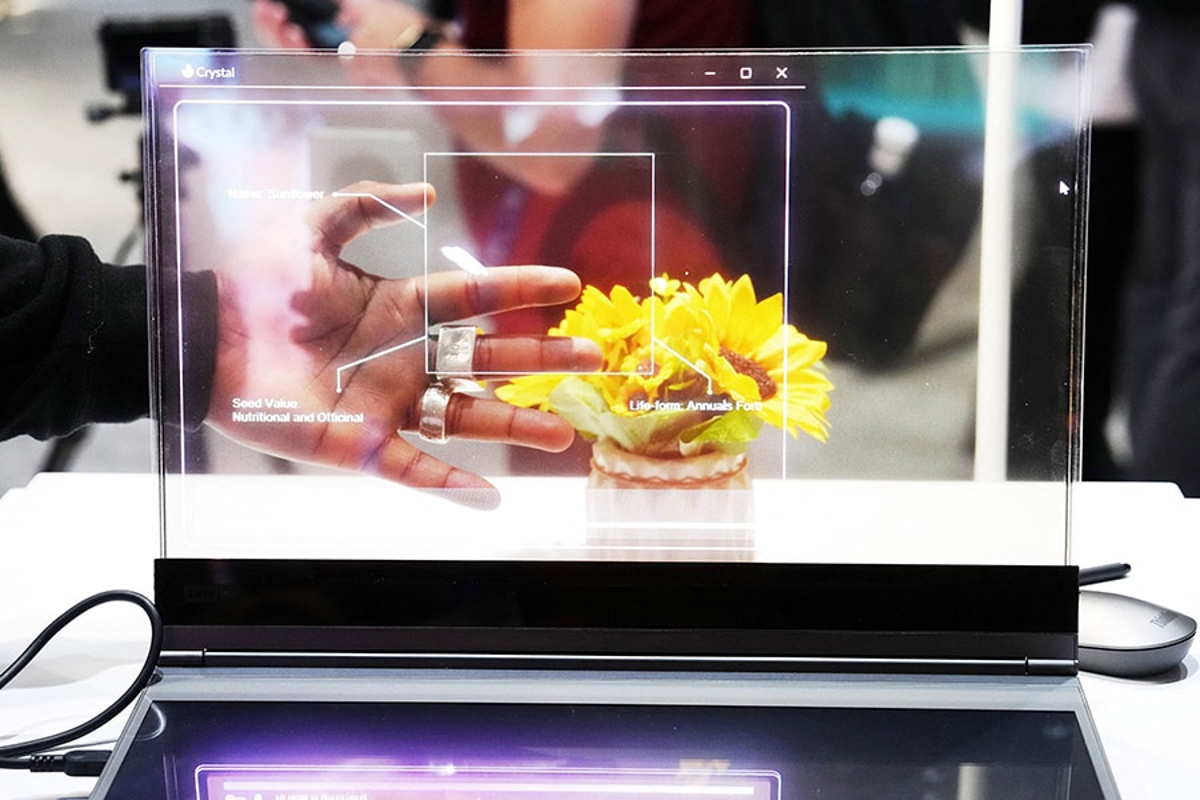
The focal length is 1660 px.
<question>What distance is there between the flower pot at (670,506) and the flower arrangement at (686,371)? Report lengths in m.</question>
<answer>roughly 0.063 m</answer>
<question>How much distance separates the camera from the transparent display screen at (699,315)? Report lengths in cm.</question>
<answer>roughly 74.4 cm</answer>
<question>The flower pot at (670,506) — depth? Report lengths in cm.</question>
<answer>roughly 76.0 cm</answer>
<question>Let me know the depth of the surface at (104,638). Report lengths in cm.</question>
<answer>roughly 83.3 cm</answer>
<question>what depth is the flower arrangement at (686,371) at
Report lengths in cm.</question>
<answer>roughly 74.7 cm</answer>
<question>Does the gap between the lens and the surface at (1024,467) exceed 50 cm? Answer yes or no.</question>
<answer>yes</answer>
